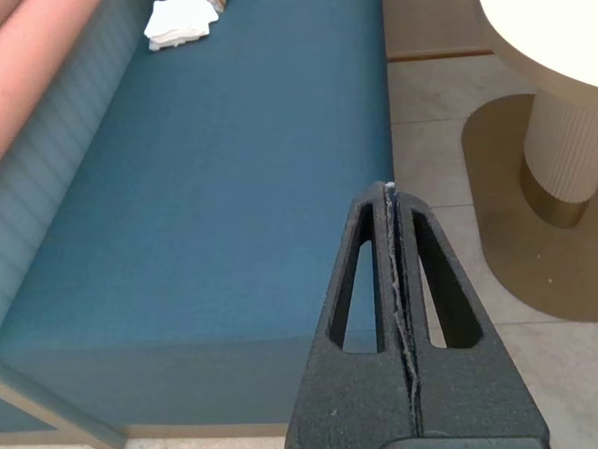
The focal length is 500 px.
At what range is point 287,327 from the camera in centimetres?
60.2

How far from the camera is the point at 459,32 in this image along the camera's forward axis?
156.6 centimetres

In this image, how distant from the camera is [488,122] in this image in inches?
54.30

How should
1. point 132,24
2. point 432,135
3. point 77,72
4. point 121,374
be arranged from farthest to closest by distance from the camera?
1. point 432,135
2. point 132,24
3. point 77,72
4. point 121,374

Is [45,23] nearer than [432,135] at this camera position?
Yes

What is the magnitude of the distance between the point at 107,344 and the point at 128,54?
2.138 ft

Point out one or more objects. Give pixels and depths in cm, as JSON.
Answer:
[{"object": "bench seat", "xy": [216, 169], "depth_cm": 79.4}]

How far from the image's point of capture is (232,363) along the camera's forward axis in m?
0.66

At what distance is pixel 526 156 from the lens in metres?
1.15

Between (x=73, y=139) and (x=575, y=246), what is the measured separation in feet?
3.43

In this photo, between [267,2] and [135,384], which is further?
[267,2]

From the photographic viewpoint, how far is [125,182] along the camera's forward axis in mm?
820

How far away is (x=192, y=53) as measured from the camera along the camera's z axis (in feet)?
3.38

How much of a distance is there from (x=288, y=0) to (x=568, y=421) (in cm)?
101.4

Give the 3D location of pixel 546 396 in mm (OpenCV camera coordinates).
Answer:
(472, 328, 923)

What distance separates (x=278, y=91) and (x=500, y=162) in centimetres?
69.0

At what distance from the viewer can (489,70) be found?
154.2 centimetres

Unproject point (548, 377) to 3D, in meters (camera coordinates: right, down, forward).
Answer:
(0.480, 0.296, 0.934)
